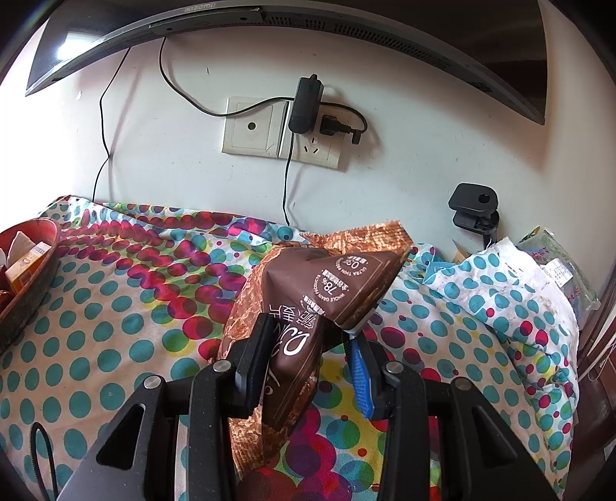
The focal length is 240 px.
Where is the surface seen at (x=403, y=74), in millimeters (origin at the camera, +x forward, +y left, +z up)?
(237, -137, 266)

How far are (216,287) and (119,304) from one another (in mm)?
111

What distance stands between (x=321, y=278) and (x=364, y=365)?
0.037 meters

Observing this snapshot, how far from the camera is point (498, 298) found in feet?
0.769

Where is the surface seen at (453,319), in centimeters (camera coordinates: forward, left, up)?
(26.0, -19.1, -7.5)

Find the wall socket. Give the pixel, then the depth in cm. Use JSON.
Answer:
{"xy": [254, 127], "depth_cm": 28.4}

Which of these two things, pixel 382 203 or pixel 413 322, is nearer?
pixel 413 322

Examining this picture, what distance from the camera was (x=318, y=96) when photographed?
0.228m

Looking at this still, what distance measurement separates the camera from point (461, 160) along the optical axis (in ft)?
0.970

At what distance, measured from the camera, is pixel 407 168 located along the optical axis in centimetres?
31.3

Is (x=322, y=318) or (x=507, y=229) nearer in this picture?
(x=322, y=318)

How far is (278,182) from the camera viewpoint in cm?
33.1

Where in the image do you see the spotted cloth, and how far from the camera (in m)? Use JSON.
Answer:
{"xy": [116, 308], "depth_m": 0.177}

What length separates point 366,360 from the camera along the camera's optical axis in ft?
0.259

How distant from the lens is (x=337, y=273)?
9.1 centimetres

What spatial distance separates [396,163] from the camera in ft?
1.020

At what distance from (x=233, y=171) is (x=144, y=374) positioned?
28.9 cm

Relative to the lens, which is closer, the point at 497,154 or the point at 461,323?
the point at 461,323

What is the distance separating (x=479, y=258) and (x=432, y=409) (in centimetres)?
33.0
